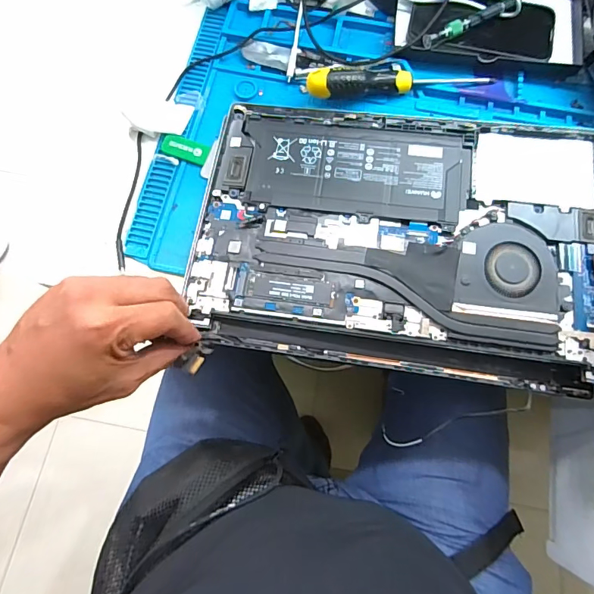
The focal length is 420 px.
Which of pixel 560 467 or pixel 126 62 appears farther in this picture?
pixel 126 62

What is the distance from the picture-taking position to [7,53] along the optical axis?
4.752 ft

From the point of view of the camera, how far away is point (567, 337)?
336 millimetres

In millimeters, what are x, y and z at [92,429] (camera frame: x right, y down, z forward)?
(-503, 321, 1098)

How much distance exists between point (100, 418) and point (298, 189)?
37.60 inches

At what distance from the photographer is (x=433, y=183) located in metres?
0.371

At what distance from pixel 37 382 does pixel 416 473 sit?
397 mm

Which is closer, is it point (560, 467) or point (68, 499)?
point (560, 467)

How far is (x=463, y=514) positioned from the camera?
46.9cm

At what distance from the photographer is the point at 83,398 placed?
28.9cm

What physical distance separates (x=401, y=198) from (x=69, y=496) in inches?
43.63

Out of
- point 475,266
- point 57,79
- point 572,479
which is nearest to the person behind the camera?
point 475,266

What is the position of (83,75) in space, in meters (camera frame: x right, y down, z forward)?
(-0.865, -0.910, 1.680)

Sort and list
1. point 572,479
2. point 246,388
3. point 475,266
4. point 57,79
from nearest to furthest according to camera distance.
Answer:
point 475,266
point 572,479
point 246,388
point 57,79

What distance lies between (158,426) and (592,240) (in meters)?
0.542

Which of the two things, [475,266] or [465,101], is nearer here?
[475,266]

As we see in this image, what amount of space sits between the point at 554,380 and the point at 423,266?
14.4 cm

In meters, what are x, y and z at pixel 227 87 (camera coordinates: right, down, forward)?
(-0.072, -0.222, 0.430)

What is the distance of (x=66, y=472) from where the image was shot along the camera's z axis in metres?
1.082

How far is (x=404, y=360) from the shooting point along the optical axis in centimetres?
36.5

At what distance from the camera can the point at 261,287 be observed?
364 mm

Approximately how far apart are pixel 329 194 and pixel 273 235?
2.51 inches

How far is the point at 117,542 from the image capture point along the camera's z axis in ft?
1.519
